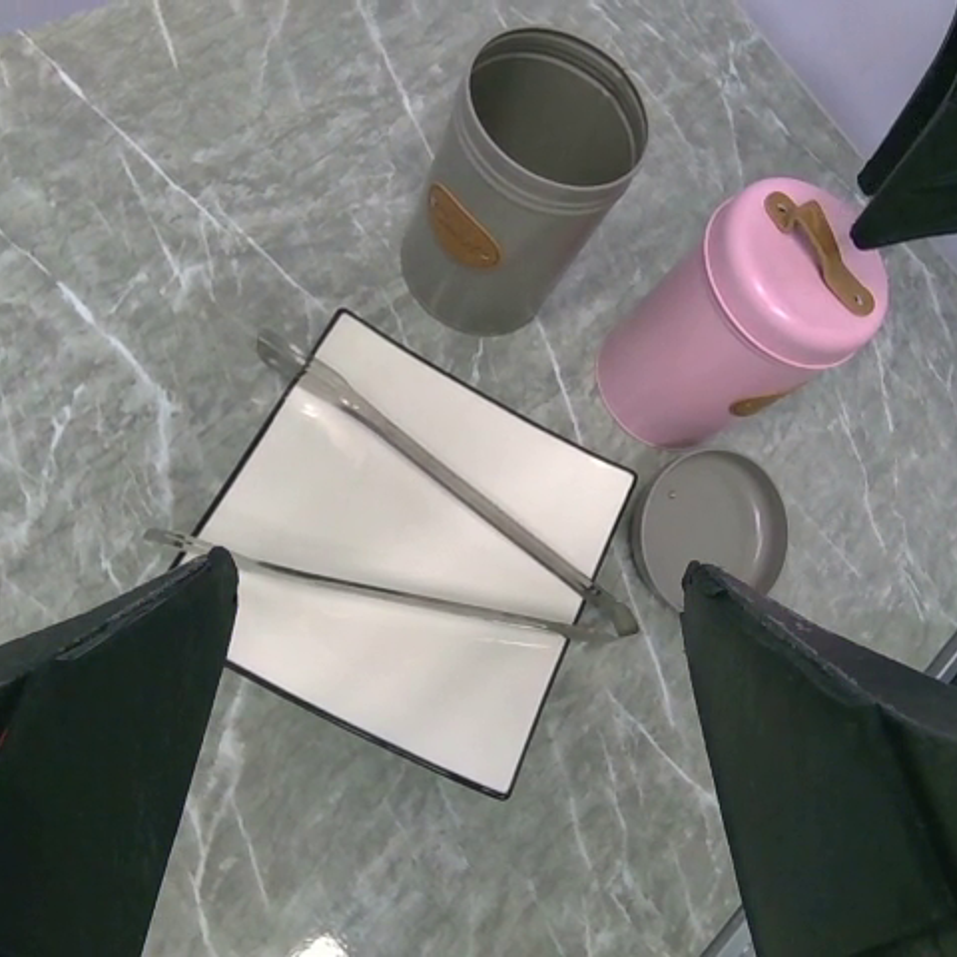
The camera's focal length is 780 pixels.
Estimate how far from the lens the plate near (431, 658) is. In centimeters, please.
43.7 centimeters
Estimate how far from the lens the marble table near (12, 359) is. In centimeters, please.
42.9 centimeters
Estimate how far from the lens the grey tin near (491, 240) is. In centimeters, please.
43.1 centimeters
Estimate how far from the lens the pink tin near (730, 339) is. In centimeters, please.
42.1 centimeters
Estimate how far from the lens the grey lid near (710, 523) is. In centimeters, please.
53.0 centimeters
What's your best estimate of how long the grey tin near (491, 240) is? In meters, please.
0.182 meters
